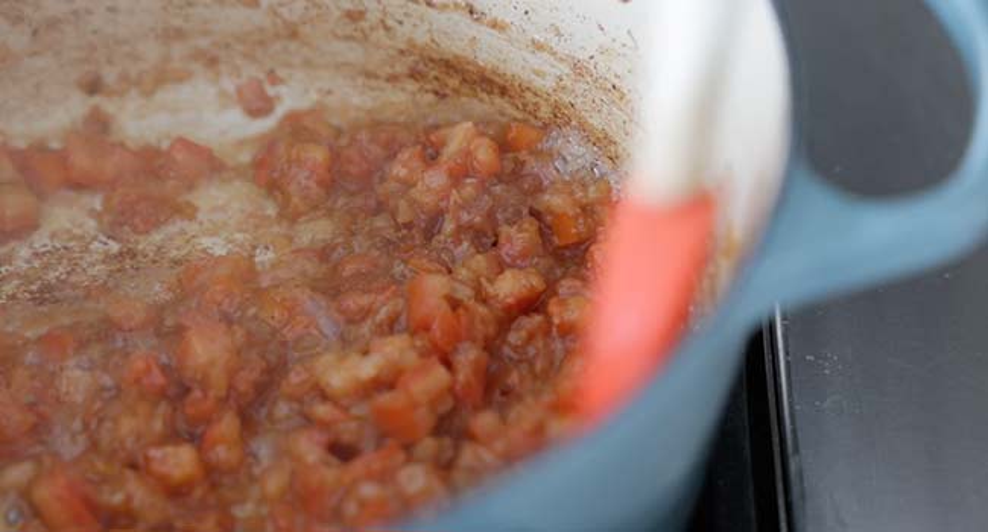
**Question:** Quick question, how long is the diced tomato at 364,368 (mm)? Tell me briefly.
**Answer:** Best guess, 20 millimeters.

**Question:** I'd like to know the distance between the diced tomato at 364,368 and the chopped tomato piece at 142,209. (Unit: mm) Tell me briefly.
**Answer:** The distance is about 82 millimeters.

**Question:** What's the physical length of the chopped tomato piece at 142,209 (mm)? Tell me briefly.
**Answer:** 21 millimeters.

